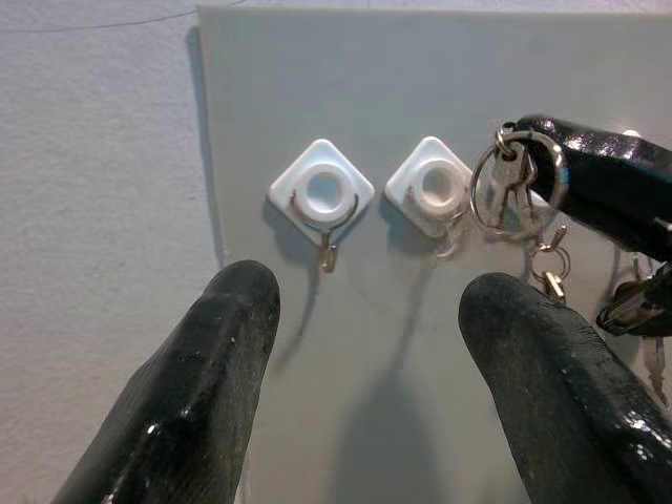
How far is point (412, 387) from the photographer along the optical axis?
8.67 inches

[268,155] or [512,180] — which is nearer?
[512,180]

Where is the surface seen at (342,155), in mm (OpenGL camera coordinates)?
(2, 43, -195)

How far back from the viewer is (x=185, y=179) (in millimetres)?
191

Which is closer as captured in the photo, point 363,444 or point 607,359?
point 607,359

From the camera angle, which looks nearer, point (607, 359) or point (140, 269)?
point (607, 359)

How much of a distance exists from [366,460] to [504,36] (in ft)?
0.73

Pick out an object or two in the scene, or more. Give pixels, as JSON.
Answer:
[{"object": "keys", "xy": [517, 188]}]

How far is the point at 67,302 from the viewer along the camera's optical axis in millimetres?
190

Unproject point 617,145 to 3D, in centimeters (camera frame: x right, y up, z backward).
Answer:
(8.2, 3.1, -12.5)

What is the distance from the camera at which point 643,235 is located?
0.443 ft

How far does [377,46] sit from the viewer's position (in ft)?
0.64

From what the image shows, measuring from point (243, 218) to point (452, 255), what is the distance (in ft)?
0.34

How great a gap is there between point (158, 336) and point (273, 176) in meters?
0.09

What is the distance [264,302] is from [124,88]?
0.15 m

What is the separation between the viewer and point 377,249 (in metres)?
0.21

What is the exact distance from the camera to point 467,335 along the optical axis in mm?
101

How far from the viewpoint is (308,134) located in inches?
7.67
